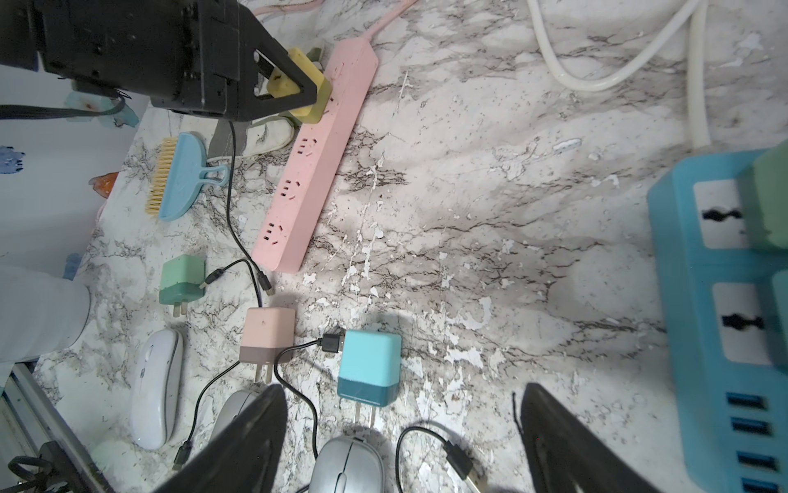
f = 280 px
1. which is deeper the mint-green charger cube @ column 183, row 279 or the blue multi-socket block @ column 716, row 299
mint-green charger cube
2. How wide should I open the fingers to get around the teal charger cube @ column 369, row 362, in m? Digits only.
0.043
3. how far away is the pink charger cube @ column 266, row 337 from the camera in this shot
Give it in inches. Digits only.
9.3
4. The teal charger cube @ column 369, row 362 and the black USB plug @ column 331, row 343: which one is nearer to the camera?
teal charger cube
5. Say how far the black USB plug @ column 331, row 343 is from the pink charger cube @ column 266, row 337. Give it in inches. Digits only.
2.3
